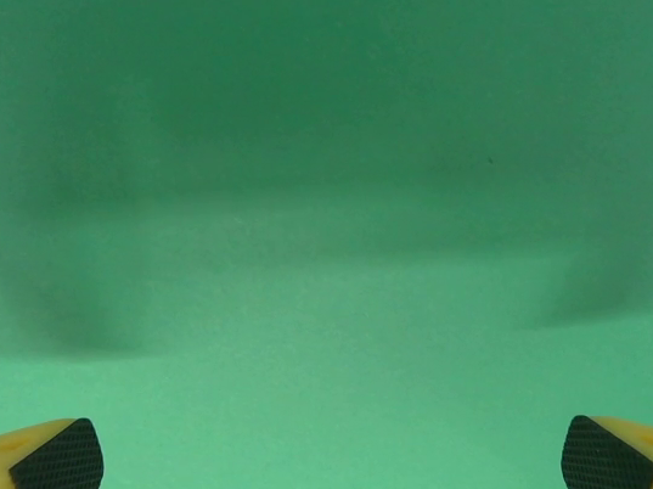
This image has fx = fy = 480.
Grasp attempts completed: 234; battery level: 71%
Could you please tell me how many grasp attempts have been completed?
A total of 234 grasp attempts have been completed.
What distance separates point column 146, row 66 from point column 362, row 394 in centimeters? Just the number.
8.6
From where the camera sits, does point column 146, row 66 lie nearer than point column 429, row 316?
Yes.
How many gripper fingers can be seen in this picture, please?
Two.
Of the two, point column 215, row 381 and point column 459, row 133, which is closest to the camera?
point column 459, row 133
Which lies at the greater depth: point column 362, row 394 or point column 71, row 232?
point column 362, row 394
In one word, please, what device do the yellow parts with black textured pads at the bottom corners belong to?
Gripper
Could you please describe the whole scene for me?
The view is filled by a plain, smooth green surface, with soft shadows falling across it and a brighter area towards the bottom. Two yellow gripper fingers with dark textured pads reach in from the lower left and lower right corners. Nothing is held between them.
